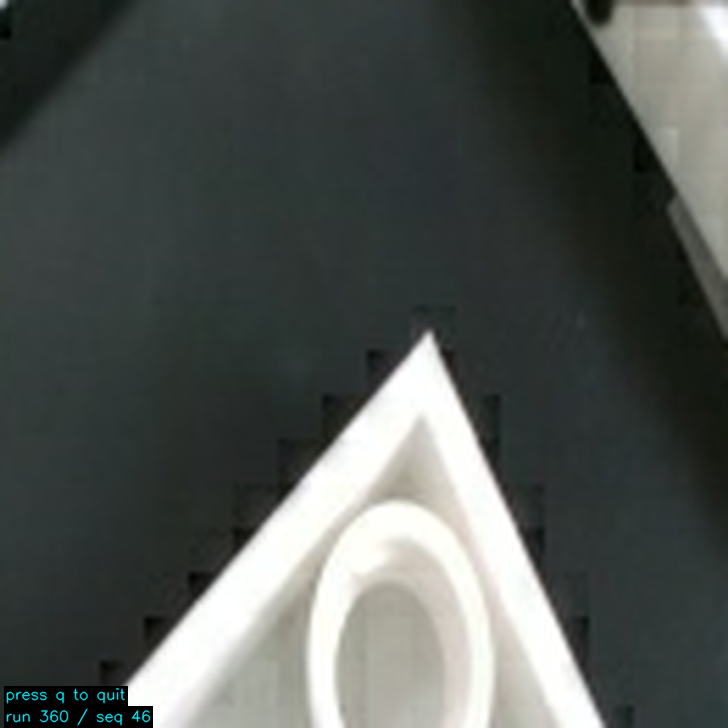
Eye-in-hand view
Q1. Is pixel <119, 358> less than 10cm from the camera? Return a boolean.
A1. False

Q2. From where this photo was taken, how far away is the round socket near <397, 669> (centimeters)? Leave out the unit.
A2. 17.7

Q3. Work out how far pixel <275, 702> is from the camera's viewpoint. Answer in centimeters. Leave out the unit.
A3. 17.5

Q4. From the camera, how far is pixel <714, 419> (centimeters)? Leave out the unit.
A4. 19.8

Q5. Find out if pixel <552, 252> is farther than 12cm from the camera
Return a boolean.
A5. True

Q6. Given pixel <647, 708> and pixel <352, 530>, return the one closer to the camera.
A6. pixel <352, 530>

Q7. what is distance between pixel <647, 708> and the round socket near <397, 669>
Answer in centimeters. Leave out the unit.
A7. 5.2

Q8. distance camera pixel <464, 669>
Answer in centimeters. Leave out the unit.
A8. 16.0

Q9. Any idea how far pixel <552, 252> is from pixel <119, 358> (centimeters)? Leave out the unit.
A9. 9.8

